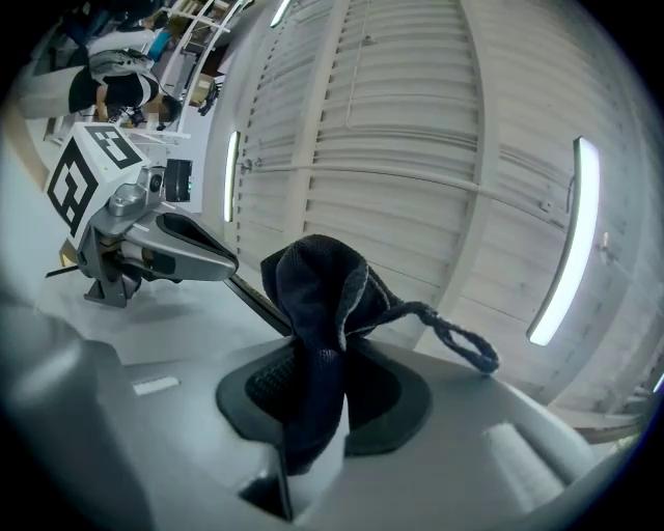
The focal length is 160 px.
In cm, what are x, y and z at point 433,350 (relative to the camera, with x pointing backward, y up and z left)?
(-108.4, -73.0, -88.4)

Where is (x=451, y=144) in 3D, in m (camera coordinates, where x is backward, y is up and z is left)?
(-0.747, 0.804, -0.835)

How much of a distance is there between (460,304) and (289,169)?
179.9 centimetres

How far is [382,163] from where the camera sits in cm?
104.3

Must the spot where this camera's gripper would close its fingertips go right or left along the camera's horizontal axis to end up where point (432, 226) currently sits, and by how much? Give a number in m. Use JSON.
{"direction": "right", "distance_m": 0.724}

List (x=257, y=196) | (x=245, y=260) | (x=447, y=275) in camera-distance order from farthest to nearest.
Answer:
(x=245, y=260)
(x=257, y=196)
(x=447, y=275)

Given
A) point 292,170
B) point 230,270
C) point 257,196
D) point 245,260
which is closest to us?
point 230,270

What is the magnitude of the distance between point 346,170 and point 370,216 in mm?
446

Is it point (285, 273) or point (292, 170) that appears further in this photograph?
point (292, 170)

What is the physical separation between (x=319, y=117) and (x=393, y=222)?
4.010 ft

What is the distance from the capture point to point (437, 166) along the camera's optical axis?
2.777ft

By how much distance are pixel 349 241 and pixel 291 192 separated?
698 mm

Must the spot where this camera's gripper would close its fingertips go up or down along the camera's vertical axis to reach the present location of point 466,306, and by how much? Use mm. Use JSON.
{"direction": "down", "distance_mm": 261}

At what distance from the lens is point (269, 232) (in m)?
1.887

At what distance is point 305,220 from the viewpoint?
1534 millimetres

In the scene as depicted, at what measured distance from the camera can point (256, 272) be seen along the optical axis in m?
2.054

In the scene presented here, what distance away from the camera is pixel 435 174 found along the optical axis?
779 mm

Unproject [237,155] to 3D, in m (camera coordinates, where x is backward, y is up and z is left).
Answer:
(-1.469, 1.267, 1.062)

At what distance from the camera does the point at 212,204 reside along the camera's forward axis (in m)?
2.226

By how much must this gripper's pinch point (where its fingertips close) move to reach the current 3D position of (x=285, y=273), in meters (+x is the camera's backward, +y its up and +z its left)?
(0.008, 0.047, 0.020)

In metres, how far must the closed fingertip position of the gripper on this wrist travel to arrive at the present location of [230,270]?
0.097

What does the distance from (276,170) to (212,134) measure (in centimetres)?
178.5

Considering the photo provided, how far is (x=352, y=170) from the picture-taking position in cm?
116.8

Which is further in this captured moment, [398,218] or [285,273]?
[398,218]

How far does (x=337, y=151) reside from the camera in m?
1.203

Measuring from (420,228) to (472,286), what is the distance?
1.840 ft

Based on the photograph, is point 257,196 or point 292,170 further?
point 257,196
